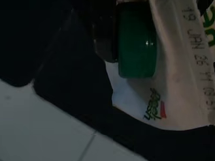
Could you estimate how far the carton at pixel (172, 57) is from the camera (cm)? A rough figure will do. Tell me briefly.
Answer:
Relative to the camera, the carton at pixel (172, 57) sits at a depth of 7 cm.
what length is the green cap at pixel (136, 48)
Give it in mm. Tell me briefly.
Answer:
The longest measurement of the green cap at pixel (136, 48) is around 24 mm.
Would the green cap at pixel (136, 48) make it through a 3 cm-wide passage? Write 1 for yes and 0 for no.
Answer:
1
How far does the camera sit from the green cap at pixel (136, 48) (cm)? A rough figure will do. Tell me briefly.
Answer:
From the viewpoint of this photo, the green cap at pixel (136, 48) is 8 cm away.
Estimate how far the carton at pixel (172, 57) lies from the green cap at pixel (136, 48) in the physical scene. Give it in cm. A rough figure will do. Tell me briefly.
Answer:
Straight-line distance, the green cap at pixel (136, 48) to the carton at pixel (172, 57): 1 cm.
